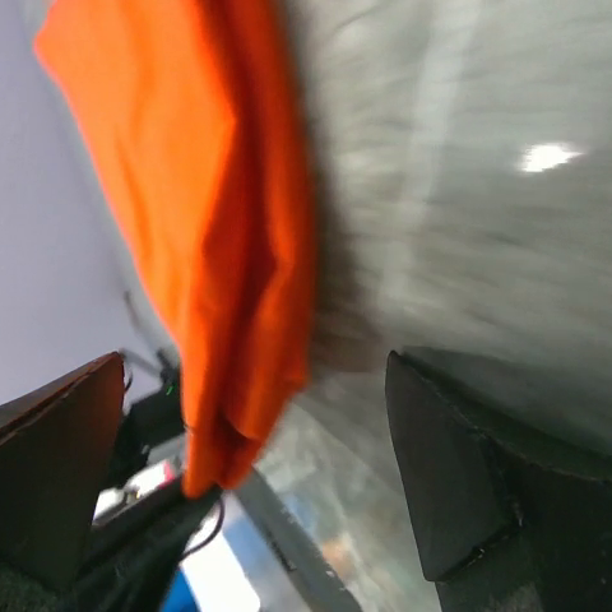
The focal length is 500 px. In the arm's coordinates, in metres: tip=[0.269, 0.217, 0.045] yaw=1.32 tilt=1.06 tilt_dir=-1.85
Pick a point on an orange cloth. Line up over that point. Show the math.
Orange cloth: at (177, 88)
Spot straight below the gripper: (283, 352)
Error right in the picture ≈ -0.067 m
Error up in the picture ≈ 0.054 m
Picture right, in the arm's axes = (cos(yaw), sin(yaw)) = (cos(1.32), sin(1.32)) = (0.248, 0.969)
Picture up, in the arm's axes = (-sin(yaw), cos(yaw)) = (-0.969, 0.248)
Move = error right · picture right + error up · picture up = -0.067 · (0.248, 0.969) + 0.054 · (-0.969, 0.248) = (-0.069, -0.052) m
Goal = tip + move = (0.269, 0.217) + (-0.069, -0.052) = (0.200, 0.165) m
Length of the move = √((-0.069)² + (-0.052)²) = 0.086 m
Already lined up (within 0.02 m)? 0.086 ≥ 0.02, so no
